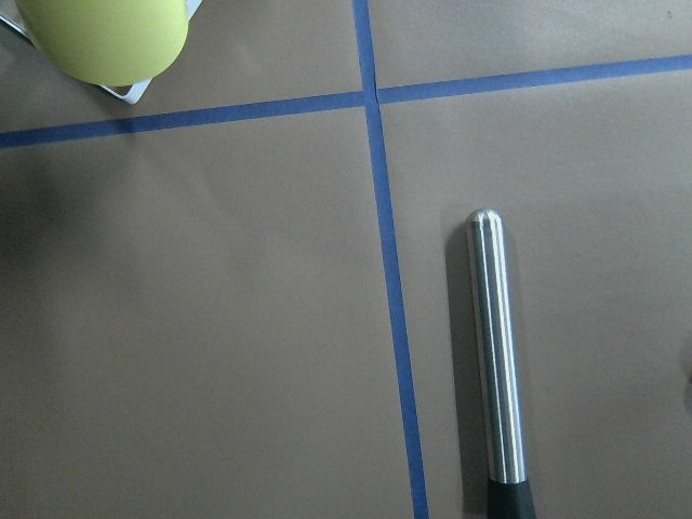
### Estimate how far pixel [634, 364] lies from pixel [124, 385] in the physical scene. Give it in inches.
approximately 13.4 in

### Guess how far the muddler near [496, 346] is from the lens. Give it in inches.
approximately 12.6 in

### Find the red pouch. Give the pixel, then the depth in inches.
not in frame

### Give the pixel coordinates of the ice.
no ice in this image

